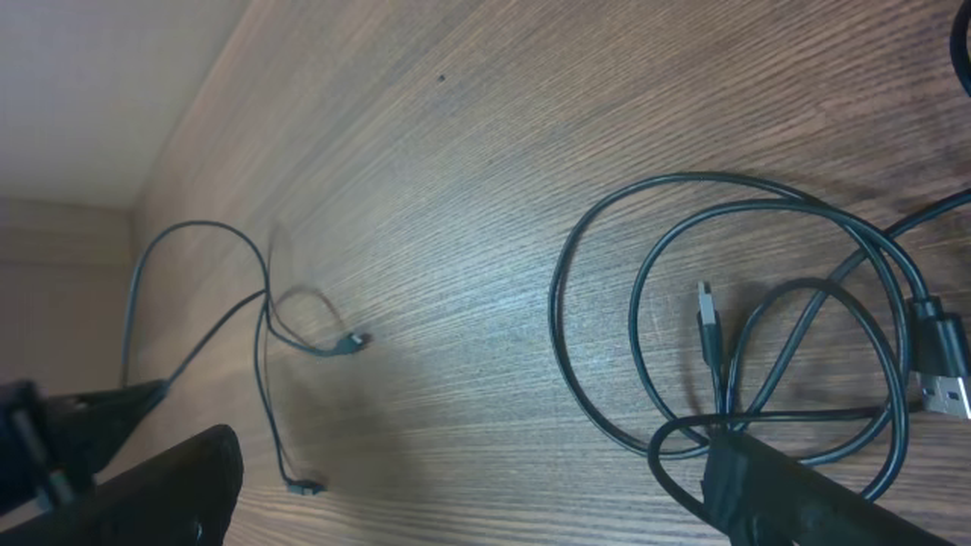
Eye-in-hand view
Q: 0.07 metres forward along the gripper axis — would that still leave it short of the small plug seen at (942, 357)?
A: no
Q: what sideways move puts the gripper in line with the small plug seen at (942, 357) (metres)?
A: right by 0.130 metres
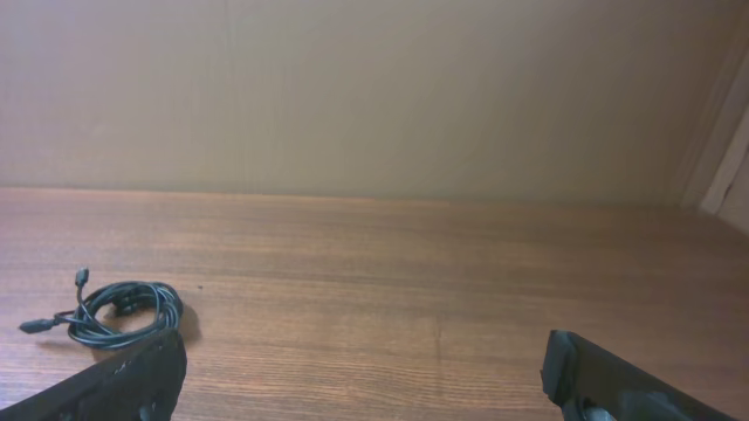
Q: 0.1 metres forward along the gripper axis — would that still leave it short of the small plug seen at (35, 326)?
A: yes
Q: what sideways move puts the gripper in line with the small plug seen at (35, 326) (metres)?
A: left by 0.302 metres
